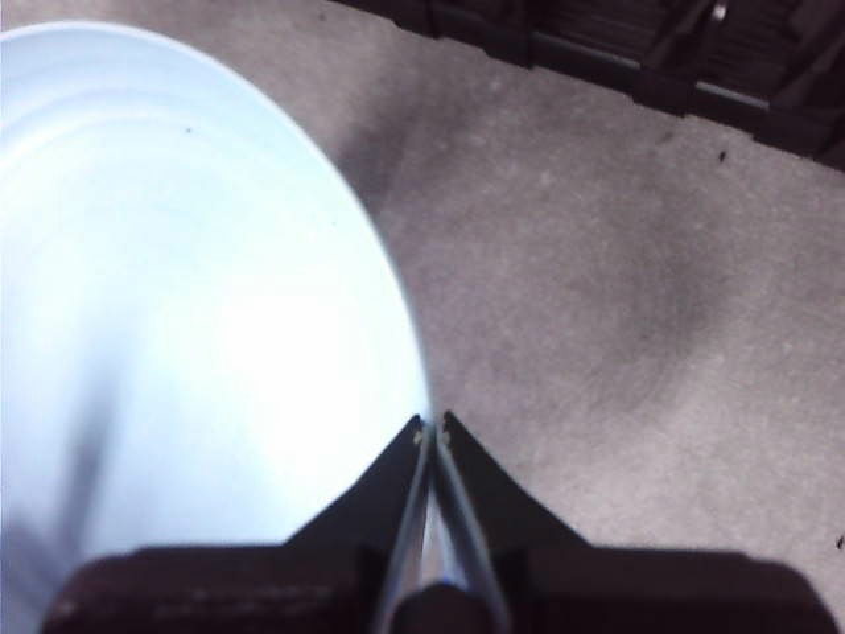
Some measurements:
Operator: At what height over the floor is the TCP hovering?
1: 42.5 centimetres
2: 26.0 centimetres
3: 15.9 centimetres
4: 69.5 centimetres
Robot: 3: 15.9 centimetres
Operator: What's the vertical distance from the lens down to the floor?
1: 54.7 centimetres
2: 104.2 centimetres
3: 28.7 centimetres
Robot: 3: 28.7 centimetres
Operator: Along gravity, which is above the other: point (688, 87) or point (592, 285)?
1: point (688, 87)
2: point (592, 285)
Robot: 1: point (688, 87)
